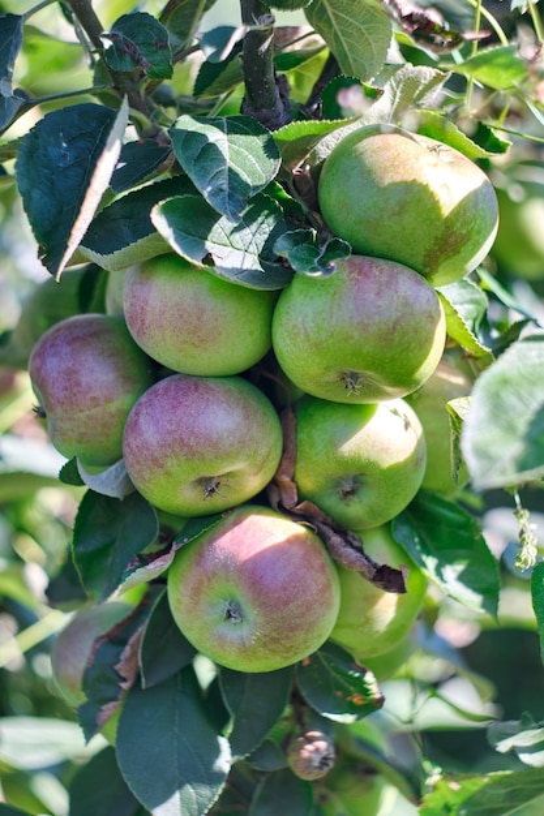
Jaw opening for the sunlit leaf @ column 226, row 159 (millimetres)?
about 43 millimetres
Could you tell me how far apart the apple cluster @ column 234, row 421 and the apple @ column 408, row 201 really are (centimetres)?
about 11.3 centimetres
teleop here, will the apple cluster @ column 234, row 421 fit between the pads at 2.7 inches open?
no
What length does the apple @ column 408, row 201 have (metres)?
about 0.073 metres
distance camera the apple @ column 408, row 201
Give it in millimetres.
about 561 millimetres
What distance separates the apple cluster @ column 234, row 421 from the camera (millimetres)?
about 586 millimetres
